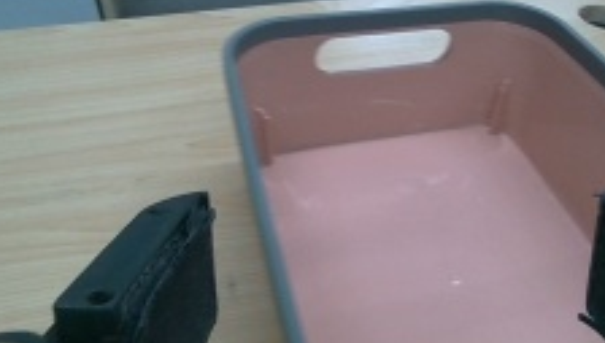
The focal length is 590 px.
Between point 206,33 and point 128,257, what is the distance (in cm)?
44.0

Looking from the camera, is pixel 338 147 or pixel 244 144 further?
pixel 338 147

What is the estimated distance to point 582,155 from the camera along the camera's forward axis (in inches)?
12.51

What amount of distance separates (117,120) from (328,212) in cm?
16.6

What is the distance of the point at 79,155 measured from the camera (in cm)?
37.9

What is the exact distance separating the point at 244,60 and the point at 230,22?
8.03 inches

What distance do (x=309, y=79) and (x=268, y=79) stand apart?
0.025 m

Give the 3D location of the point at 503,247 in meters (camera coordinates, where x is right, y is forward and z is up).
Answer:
(0.111, 0.316, -0.042)

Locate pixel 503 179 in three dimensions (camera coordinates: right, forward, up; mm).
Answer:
(125, 357, -5)

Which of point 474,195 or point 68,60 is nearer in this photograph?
point 474,195

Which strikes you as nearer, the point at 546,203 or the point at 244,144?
the point at 244,144

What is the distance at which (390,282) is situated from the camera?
299 mm

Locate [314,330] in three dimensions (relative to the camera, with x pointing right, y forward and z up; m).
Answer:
(0.006, 0.278, -0.076)

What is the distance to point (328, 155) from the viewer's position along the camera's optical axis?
37.4 centimetres

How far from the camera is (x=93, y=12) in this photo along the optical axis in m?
1.427

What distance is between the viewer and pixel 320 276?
302 mm

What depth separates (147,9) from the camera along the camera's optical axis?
5.755 feet

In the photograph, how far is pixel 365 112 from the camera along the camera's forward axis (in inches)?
14.63

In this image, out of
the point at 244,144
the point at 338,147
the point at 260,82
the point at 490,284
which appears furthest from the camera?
the point at 338,147

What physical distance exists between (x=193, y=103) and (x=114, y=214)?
0.370ft

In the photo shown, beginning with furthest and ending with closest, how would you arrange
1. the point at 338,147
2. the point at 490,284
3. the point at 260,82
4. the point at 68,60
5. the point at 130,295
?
the point at 68,60 → the point at 338,147 → the point at 260,82 → the point at 490,284 → the point at 130,295

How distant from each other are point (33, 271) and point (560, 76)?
1.004 ft

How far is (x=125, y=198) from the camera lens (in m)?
0.350
